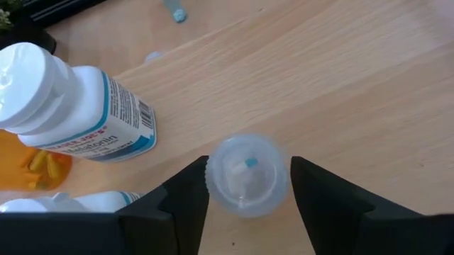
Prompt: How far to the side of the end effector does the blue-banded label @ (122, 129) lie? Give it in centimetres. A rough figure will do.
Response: left by 7 centimetres

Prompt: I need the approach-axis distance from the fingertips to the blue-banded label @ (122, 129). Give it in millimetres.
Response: 27 millimetres

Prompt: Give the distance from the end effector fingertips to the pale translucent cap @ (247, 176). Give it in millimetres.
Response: 20 millimetres

